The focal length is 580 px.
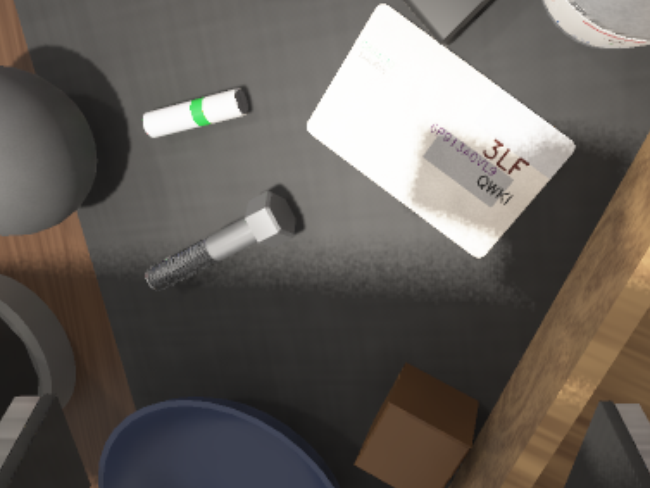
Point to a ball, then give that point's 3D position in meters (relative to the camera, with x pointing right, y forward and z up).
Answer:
(0, 150), at (-0.114, 0.211, 0.032)

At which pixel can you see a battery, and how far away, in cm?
[195, 112], 23.5 cm

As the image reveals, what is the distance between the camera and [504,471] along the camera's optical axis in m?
0.178

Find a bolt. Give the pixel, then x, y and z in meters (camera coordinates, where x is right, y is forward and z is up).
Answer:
(257,226), at (-0.026, 0.231, 0.006)

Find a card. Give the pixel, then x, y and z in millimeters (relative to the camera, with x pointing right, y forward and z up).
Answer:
(437, 133), at (42, 216, 40)

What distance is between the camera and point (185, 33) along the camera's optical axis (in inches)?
9.38

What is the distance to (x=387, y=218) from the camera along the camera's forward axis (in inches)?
9.14

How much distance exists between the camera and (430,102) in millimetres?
214

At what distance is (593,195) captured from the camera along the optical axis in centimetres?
20.5

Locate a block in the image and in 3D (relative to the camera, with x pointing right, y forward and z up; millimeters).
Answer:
(419, 435), at (36, 215, -73)

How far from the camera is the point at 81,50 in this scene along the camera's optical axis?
0.256 meters

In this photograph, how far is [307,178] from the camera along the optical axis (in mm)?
238
